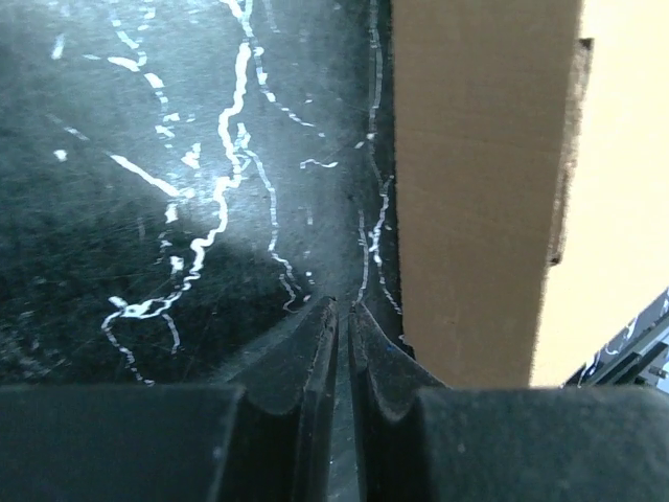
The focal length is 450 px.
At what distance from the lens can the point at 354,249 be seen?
165 millimetres

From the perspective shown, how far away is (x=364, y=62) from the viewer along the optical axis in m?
0.141

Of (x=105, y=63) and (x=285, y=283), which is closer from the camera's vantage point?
(x=105, y=63)

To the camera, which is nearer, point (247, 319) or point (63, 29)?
point (63, 29)

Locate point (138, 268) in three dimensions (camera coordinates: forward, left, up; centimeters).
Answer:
(12.0, 5.1, -0.5)

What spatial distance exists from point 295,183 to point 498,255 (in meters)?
0.067

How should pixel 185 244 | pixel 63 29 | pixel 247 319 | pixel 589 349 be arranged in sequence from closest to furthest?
pixel 63 29
pixel 185 244
pixel 247 319
pixel 589 349

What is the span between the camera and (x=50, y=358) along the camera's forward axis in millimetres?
113

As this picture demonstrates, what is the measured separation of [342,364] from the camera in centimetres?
17.8

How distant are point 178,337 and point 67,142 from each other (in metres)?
0.060

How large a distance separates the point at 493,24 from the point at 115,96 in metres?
0.094

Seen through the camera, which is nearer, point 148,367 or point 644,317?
point 148,367

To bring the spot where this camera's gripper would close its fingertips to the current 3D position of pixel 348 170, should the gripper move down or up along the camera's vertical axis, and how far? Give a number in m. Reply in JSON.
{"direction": "up", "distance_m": 0.046}

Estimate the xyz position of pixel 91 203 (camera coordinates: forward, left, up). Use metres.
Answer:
(0.108, 0.057, 0.011)

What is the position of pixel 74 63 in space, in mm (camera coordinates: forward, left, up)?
(98, 55, 40)

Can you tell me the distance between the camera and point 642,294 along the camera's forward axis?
7.66 inches

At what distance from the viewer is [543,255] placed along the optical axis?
12.6cm

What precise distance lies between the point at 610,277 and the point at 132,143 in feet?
0.533

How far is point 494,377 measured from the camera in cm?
15.8

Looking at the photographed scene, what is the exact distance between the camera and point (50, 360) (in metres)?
0.114

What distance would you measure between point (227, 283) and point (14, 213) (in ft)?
0.184

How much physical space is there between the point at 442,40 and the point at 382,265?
82mm

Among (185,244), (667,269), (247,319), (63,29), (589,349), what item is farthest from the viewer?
(667,269)

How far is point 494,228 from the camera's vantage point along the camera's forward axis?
136mm

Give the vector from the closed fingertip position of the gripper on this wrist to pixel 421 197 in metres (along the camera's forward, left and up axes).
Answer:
(0.008, -0.028, 0.038)

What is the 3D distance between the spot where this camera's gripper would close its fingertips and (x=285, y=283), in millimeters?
20

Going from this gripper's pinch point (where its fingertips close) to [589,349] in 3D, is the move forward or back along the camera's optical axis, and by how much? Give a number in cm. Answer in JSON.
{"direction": "forward", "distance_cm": 2.1}
